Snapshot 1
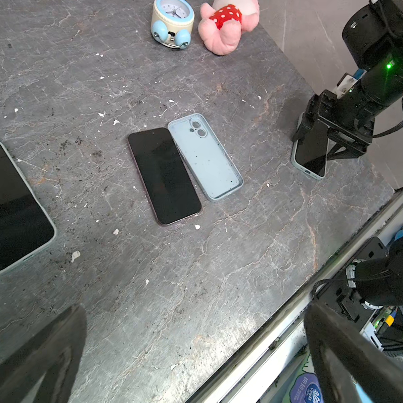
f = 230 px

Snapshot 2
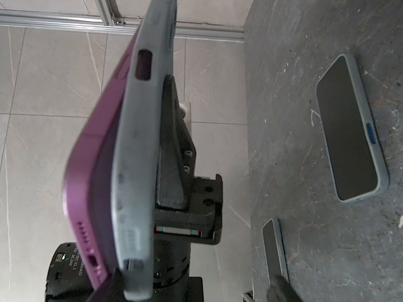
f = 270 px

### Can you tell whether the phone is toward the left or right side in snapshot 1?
left

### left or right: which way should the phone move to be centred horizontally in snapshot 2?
left

